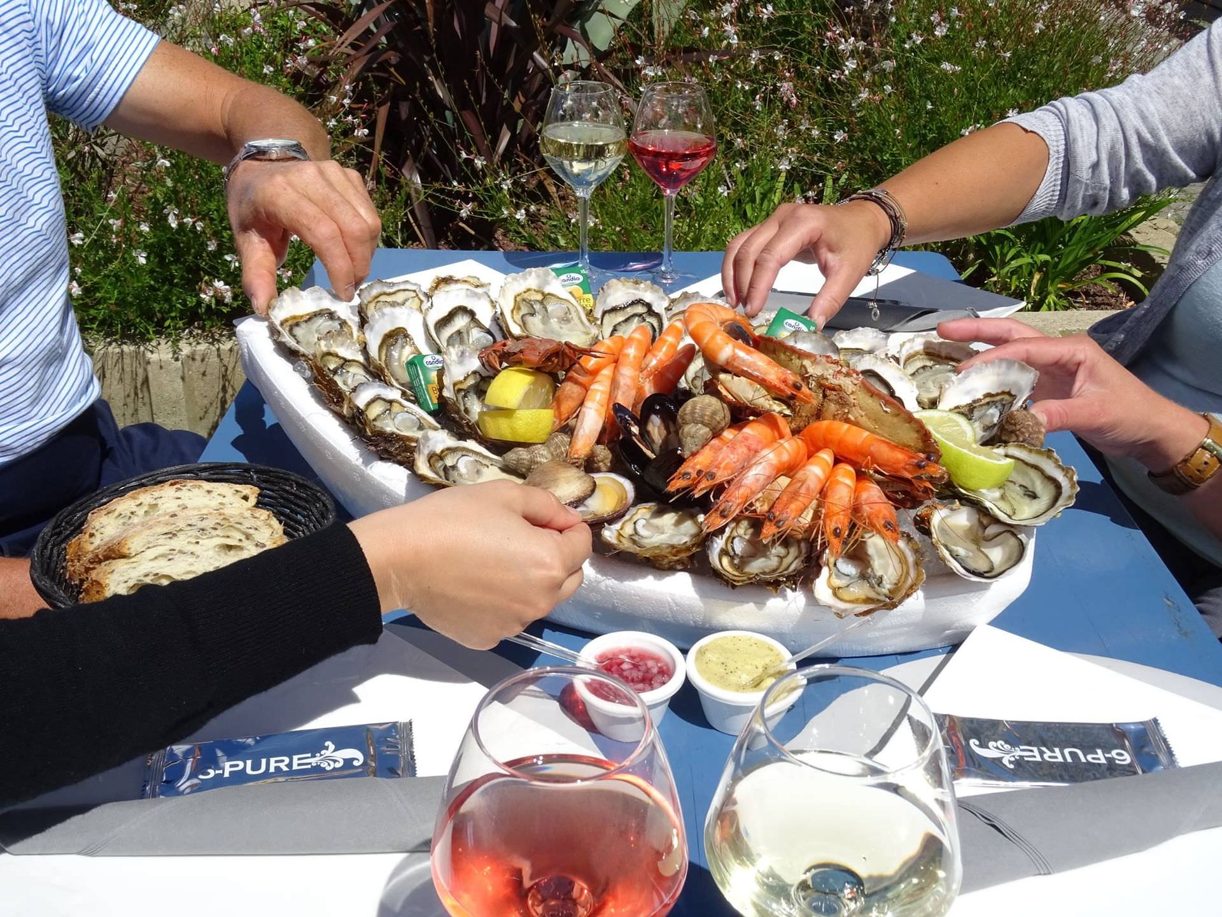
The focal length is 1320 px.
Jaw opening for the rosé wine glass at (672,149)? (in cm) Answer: 8.4
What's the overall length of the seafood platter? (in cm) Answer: 55.6
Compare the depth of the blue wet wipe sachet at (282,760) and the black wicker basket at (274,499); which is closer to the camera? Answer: blue wet wipe sachet
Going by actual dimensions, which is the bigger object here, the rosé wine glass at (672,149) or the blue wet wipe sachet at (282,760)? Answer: rosé wine glass
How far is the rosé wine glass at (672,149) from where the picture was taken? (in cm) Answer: 124.7
